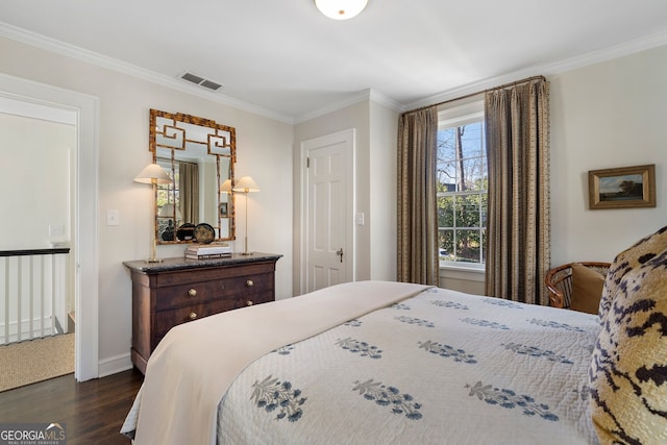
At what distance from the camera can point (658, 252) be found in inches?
36.5

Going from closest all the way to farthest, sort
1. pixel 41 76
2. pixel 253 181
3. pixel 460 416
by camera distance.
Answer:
pixel 460 416, pixel 41 76, pixel 253 181

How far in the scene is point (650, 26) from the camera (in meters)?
2.17

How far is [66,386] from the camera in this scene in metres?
2.32

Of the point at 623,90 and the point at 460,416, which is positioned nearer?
the point at 460,416

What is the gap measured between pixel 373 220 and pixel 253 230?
1.37 meters

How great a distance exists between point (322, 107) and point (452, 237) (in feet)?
6.82

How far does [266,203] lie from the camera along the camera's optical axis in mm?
3688

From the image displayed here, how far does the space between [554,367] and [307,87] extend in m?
2.96

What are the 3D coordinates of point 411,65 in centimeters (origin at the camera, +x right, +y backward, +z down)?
(68, -271, -137)

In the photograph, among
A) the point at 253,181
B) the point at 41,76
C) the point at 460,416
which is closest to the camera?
the point at 460,416

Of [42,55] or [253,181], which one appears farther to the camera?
[253,181]

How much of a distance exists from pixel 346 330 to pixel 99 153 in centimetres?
251

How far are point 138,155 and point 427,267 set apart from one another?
117 inches

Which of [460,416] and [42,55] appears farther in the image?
[42,55]

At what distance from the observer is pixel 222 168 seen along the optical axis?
328 centimetres

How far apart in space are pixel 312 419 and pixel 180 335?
74cm

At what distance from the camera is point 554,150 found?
2.66m

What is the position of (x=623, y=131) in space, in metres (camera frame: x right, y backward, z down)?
(2.22, -2.37, -0.69)

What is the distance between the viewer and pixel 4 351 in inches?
116

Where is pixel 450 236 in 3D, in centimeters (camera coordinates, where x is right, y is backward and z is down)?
(127, -336, 15)

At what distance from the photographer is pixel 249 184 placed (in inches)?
128

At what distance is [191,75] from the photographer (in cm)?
282
